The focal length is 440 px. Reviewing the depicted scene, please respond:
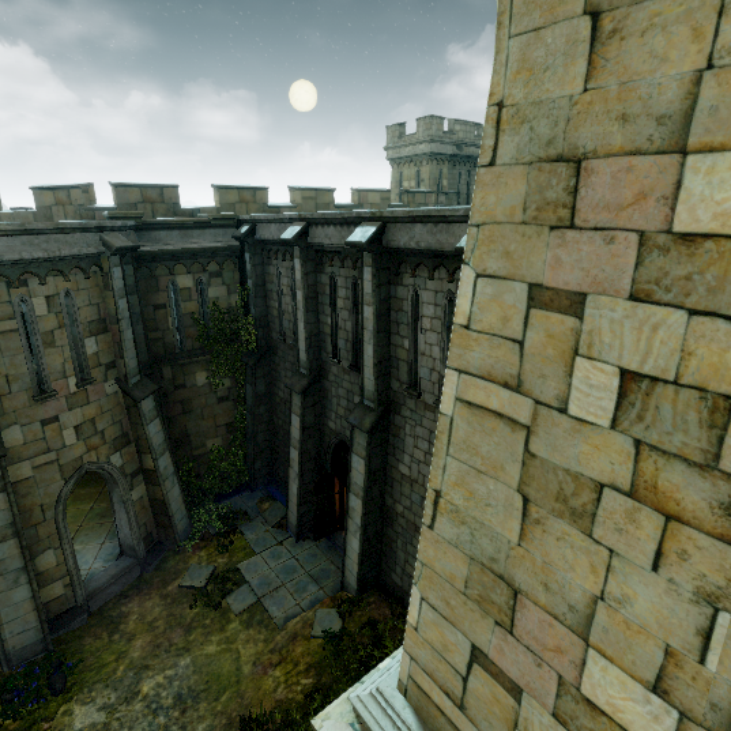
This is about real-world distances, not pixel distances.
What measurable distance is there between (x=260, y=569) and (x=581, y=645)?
40.7 ft

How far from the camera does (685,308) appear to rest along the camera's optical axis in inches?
86.5

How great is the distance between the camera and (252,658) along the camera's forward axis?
36.2 feet

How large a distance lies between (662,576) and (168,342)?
15.0 meters

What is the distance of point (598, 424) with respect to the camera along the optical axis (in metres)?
2.62

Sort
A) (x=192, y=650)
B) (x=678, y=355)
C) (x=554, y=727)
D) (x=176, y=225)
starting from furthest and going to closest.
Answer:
1. (x=176, y=225)
2. (x=192, y=650)
3. (x=554, y=727)
4. (x=678, y=355)

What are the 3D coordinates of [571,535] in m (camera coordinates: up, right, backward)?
(-1.07, 1.30, -2.88)

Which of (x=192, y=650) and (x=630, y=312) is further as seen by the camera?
(x=192, y=650)

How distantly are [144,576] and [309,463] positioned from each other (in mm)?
6082

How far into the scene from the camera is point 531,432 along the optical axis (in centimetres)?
297

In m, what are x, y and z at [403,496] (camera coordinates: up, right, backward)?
(-3.30, 0.96, -11.42)

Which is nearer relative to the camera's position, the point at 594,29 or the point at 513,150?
the point at 594,29

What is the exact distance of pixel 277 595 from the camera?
12714 millimetres

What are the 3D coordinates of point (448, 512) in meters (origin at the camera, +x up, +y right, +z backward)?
(-1.19, 0.68, -3.68)

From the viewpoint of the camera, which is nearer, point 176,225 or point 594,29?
point 594,29

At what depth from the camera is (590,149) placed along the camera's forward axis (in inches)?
94.3

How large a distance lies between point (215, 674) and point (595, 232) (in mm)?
12545

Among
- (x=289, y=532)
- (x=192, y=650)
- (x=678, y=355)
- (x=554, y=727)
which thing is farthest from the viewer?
(x=289, y=532)

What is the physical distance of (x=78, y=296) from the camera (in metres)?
11.1

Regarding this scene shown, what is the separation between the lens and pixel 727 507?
7.27ft

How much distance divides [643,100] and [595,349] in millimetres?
1307

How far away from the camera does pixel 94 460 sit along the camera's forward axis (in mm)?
12101

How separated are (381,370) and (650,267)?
338 inches
